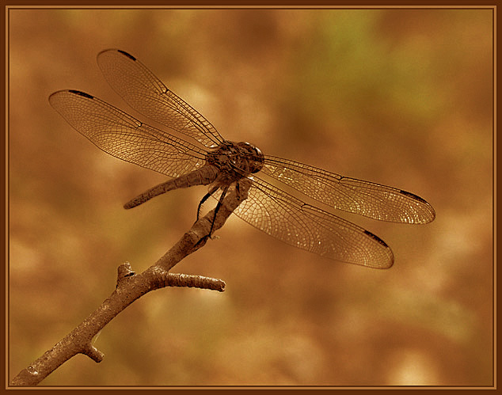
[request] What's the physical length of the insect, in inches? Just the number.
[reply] 3.2
